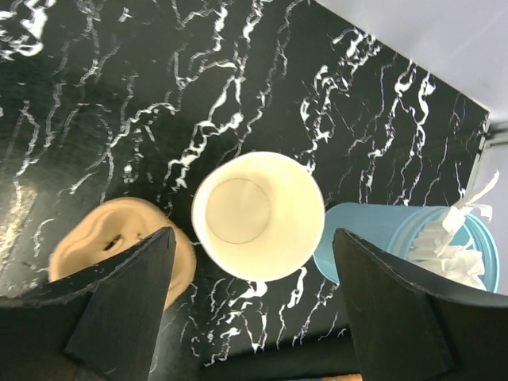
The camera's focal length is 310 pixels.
Suppose the light blue cup @ 397,222 is rotated so it points at the paper cup @ 258,214. Does it then point right or left in the camera's view? left
Suppose the image were accidentally flipped left-to-right. On which side of centre would the light blue cup @ 397,222 then be, left or right? left
